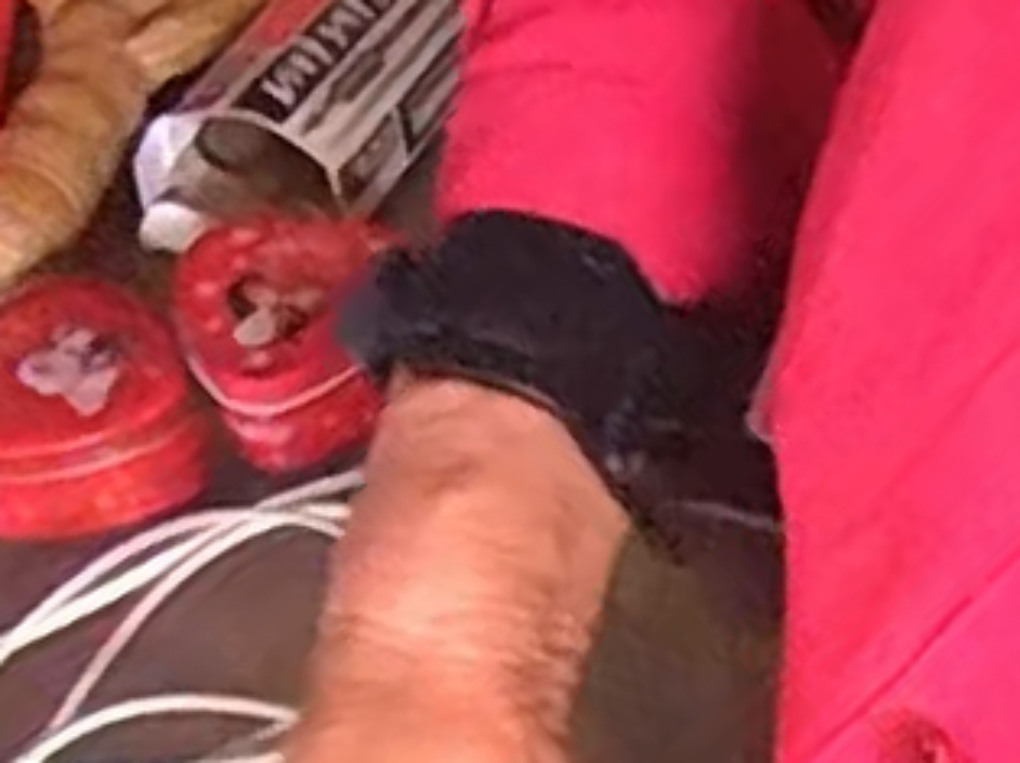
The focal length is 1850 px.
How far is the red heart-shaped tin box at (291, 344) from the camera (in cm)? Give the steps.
Opposite edges: (279, 213), (279, 475)
True span ≈ 7.7 cm
Span in the image = 475 − 213 = 262 px
Depth = focal length × true span / span in the image = 1850 × 7.7 / 262 = 54.4 cm
